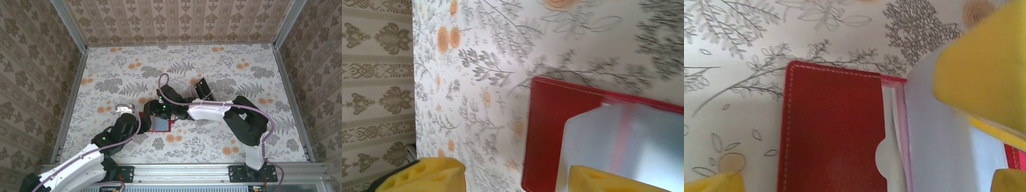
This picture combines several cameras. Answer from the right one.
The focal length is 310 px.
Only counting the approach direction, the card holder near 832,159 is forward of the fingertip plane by 5 centimeters.
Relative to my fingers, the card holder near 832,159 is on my left.
